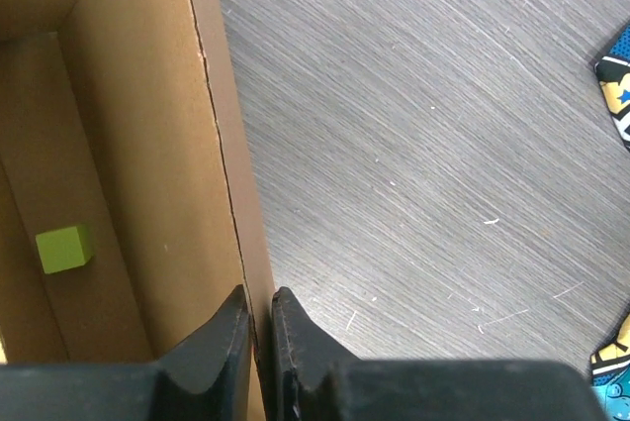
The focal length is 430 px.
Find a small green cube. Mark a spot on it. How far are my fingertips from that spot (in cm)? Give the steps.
Where the fingertips would meet: pixel (260, 294), depth ≈ 14.9 cm
Small green cube: pixel (64, 249), depth ≈ 28.2 cm
Ahead = object depth - fingertip depth = 28.2 - 14.9 = 13.3 cm
Right of the fingertips ≈ -13.2 cm
Down from the fingertips ≈ -1.3 cm
Total distance = sqrt(ahead^2 + right^2 + down^2) = sqrt(13.3^2 + (-13.2)^2 + (-1.3)^2) = 18.8 cm
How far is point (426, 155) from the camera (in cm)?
32.7
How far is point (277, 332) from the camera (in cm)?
11.1
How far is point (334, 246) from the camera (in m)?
0.331
